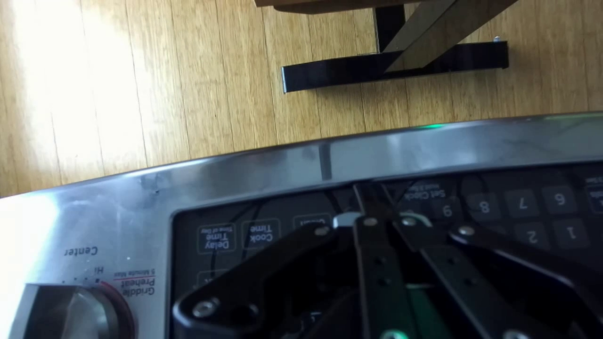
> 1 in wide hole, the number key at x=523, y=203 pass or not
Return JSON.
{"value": true}
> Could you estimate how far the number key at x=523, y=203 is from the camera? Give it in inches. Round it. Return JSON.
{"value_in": 7}
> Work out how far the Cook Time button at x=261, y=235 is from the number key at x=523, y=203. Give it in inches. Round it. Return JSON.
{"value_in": 5}
